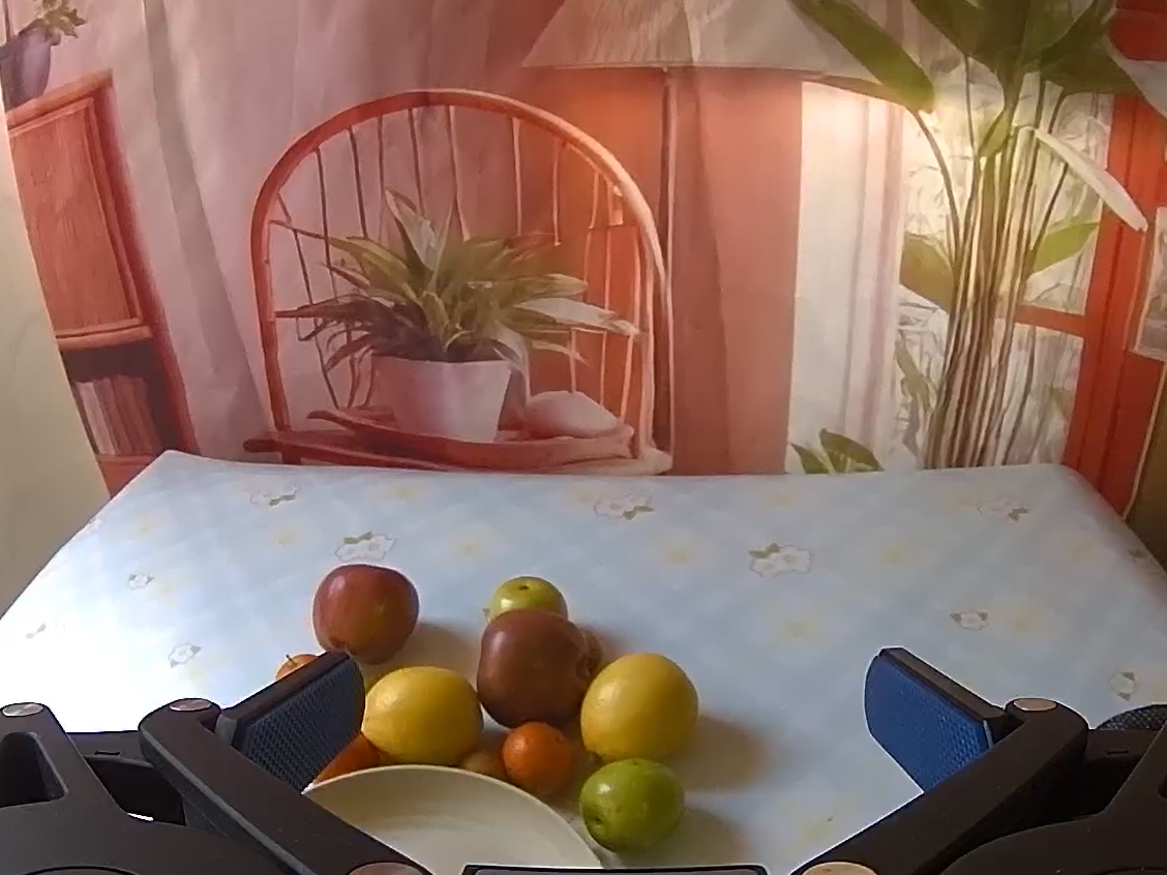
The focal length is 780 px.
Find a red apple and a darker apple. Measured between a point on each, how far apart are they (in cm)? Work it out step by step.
Red apple: at (363, 613), depth ≈ 43.6 cm
Darker apple: at (537, 668), depth ≈ 38.9 cm
Gap across the image ≈ 11.0 cm
Depth gap = 43.6 − 38.9 = 4.7 cm
Total distance = √(gap across the image² + depth gap²) = √(11.0² + 4.7²) = 12.0 cm
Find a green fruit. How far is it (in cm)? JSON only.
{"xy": [632, 805], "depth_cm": 32.8}
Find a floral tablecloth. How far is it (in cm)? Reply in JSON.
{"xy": [858, 580], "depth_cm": 50.9}
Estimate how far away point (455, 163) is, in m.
0.609
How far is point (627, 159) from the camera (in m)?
0.596
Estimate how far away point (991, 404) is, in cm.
66.6
